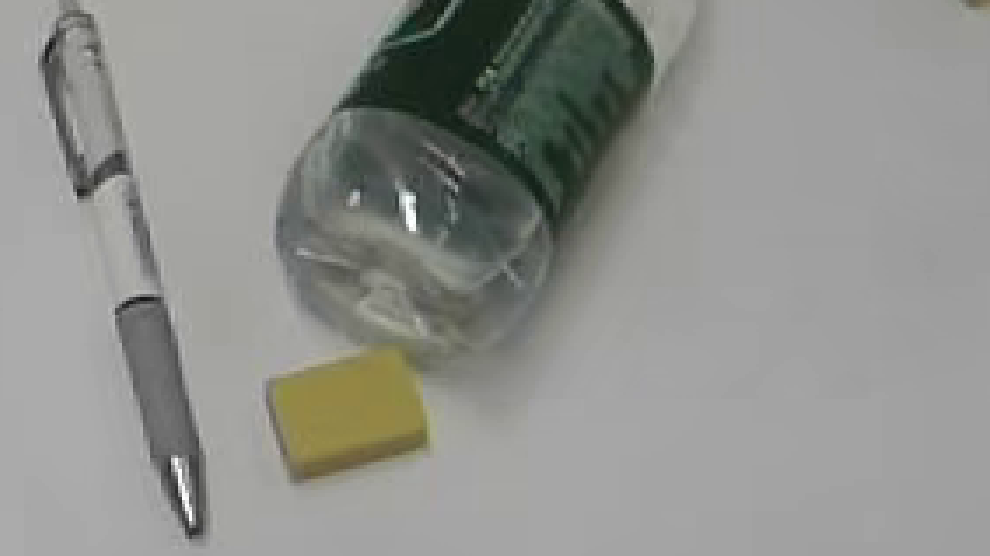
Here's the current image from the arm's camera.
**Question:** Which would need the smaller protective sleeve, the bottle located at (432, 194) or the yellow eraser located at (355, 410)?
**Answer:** The yellow eraser.

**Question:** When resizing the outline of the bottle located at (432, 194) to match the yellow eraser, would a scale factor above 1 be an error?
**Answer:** Yes.

